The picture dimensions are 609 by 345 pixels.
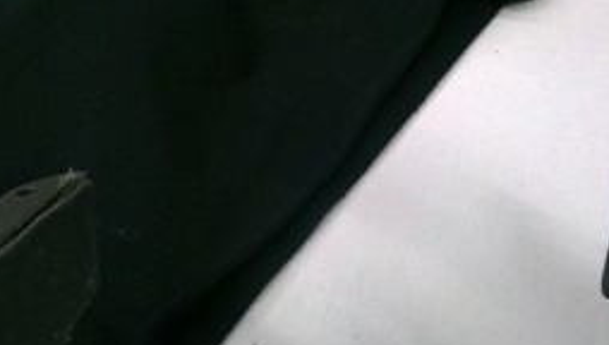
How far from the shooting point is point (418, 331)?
0.448 ft

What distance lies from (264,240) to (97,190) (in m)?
0.06

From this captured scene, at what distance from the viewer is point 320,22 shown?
0.21m

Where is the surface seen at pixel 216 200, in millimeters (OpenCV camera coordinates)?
(-27, 8, 160)

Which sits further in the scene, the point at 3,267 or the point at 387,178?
the point at 387,178

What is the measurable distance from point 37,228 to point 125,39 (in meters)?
0.14

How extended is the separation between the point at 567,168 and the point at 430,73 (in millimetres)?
57

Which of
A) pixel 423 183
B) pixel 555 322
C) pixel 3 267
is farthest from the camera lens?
pixel 423 183

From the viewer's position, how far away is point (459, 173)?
0.16 m

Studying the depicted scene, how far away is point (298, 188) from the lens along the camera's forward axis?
0.526ft

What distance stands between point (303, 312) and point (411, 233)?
3.9cm

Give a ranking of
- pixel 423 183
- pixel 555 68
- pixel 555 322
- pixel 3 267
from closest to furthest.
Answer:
pixel 3 267 < pixel 555 322 < pixel 423 183 < pixel 555 68

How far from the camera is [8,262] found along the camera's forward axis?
0.205 ft

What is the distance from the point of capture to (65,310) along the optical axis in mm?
75

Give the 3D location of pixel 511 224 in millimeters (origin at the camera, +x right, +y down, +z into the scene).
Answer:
(59, 15, 150)

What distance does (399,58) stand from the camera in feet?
0.62

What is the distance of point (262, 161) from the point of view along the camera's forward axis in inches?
6.59

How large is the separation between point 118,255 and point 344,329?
0.220ft

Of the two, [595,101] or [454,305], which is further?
[595,101]

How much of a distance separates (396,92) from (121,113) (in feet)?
0.32

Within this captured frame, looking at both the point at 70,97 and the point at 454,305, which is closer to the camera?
the point at 454,305

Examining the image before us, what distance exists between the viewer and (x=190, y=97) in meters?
0.18

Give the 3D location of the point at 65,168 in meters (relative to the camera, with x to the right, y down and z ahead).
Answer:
(-0.077, -0.001, 0.166)
